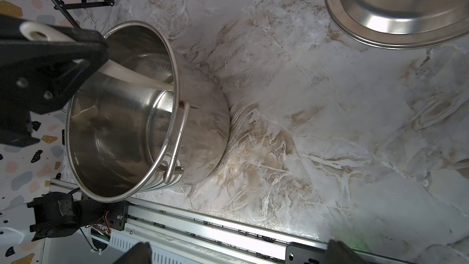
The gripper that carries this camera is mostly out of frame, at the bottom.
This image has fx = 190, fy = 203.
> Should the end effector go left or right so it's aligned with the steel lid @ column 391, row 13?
right
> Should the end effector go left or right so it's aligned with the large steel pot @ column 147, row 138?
left
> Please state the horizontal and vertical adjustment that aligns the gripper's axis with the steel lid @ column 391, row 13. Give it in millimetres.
227mm to the right, 129mm up
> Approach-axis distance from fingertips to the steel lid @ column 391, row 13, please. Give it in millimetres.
275mm
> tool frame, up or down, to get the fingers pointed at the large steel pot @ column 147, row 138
down
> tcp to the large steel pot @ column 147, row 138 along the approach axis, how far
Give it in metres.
0.345m
